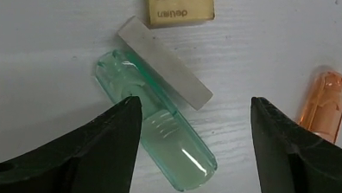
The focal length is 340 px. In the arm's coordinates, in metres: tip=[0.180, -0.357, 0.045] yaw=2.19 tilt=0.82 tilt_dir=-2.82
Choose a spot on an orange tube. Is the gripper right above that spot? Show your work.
Orange tube: pixel (324, 105)
Where the gripper would land: (185, 97)
Offset right in the picture ≈ 0.087 m
Offset up in the picture ≈ -0.013 m
Picture right, in the arm's axes = (cos(yaw), sin(yaw)) = (cos(2.19), sin(2.19)) = (-0.580, 0.814)
Picture up, in the arm's axes = (-sin(yaw), cos(yaw)) = (-0.814, -0.580)
Move = offset right × picture right + offset up × picture up = 0.087 × (-0.580, 0.814) + (-0.013) × (-0.814, -0.580) = (-0.040, 0.078) m
Target = tip + move = (0.180, -0.357) + (-0.040, 0.078) = (0.140, -0.279) m
Length of the move = √((-0.040)² + 0.078²) = 0.088 m
Lined up (within 0.02 m)? 0.088 ≥ 0.02, so no
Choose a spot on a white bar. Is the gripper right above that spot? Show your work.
White bar: pixel (167, 64)
Where the gripper would land: (185, 97)
Offset right in the picture ≈ -0.009 m
Offset up in the picture ≈ 0.016 m
Picture right, in the arm's axes = (cos(yaw), sin(yaw)) = (cos(2.19), sin(2.19)) = (-0.580, 0.814)
Picture up, in the arm's axes = (-sin(yaw), cos(yaw)) = (-0.814, -0.580)
Move = offset right × picture right + offset up × picture up = -0.009 × (-0.580, 0.814) + 0.016 × (-0.814, -0.580) = (-0.008, -0.017) m
Target = tip + move = (0.180, -0.357) + (-0.008, -0.017) = (0.172, -0.374) m
Length of the move = √((-0.008)² + (-0.017)²) = 0.019 m
Lined up (within 0.02 m)? 0.019 < 0.02, so yes
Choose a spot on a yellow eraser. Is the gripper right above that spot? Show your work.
Yellow eraser: pixel (179, 0)
Where the gripper would land: (185, 97)
Offset right in the picture ≈ -0.001 m
Offset up in the picture ≈ 0.046 m
Picture right, in the arm's axes = (cos(yaw), sin(yaw)) = (cos(2.19), sin(2.19)) = (-0.580, 0.814)
Picture up, in the arm's axes = (-sin(yaw), cos(yaw)) = (-0.814, -0.580)
Move = offset right × picture right + offset up × picture up = -0.001 × (-0.580, 0.814) + 0.046 × (-0.814, -0.580) = (-0.037, -0.027) m
Target = tip + move = (0.180, -0.357) + (-0.037, -0.027) = (0.143, -0.384) m
Length of the move = √((-0.037)² + (-0.027)²) = 0.046 m
Lined up (within 0.02 m)? 0.046 ≥ 0.02, so no
